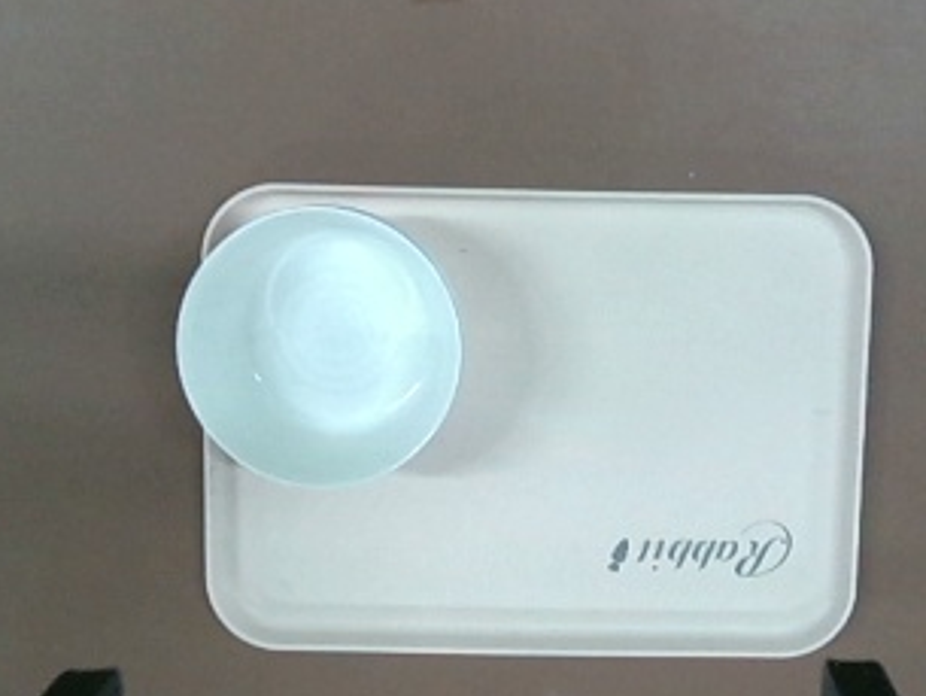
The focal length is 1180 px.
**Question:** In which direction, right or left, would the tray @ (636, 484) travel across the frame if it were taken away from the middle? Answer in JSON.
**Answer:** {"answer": "right"}

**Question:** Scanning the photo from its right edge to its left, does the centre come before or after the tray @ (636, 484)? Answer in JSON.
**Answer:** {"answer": "after"}

